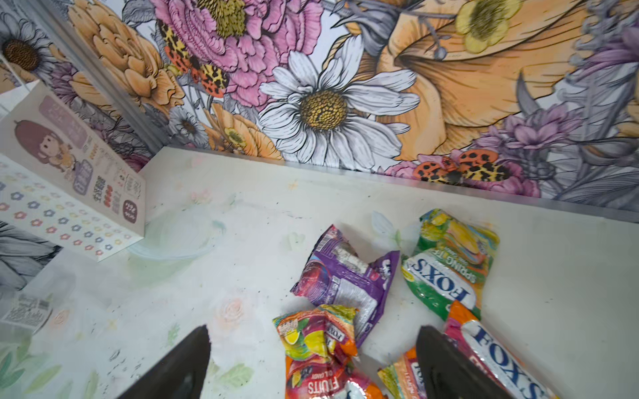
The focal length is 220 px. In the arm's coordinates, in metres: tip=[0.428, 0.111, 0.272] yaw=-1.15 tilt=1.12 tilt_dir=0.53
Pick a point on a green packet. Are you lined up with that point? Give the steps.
Green packet: at (449, 266)
Going straight down, the gripper lands at: (351, 372)
Gap right in the image ≈ 0.144 m
Gap up in the image ≈ 0.106 m
Image right, in the arm's axes = (cos(yaw), sin(yaw)) = (cos(-1.15), sin(-1.15)) = (0.408, -0.913)
Image up, in the arm's axes = (-sin(yaw), cos(yaw)) = (0.913, 0.408)
Move = gap right · image right + gap up · image up = 0.144 · (0.408, -0.913) + 0.106 · (0.913, 0.408) = (0.156, -0.088) m
Goal = tip + move = (0.428, 0.111) + (0.156, -0.088) = (0.584, 0.023) m
Length of the move = √(0.156² + (-0.088)²) = 0.179 m
Lined up (within 0.02 m)? 0.179 ≥ 0.02, so no
